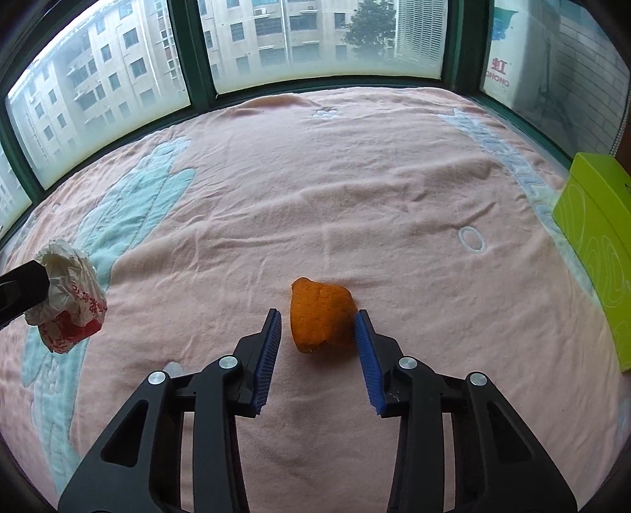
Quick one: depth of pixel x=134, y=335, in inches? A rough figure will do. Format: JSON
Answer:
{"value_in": 5}
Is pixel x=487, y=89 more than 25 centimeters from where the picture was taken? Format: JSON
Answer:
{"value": true}
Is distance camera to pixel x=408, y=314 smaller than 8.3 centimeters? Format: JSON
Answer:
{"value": false}
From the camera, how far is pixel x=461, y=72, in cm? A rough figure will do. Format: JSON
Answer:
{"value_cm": 40}
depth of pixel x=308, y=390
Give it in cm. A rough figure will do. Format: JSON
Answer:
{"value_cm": 11}
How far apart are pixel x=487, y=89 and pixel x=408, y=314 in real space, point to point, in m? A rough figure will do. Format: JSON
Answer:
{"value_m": 0.68}
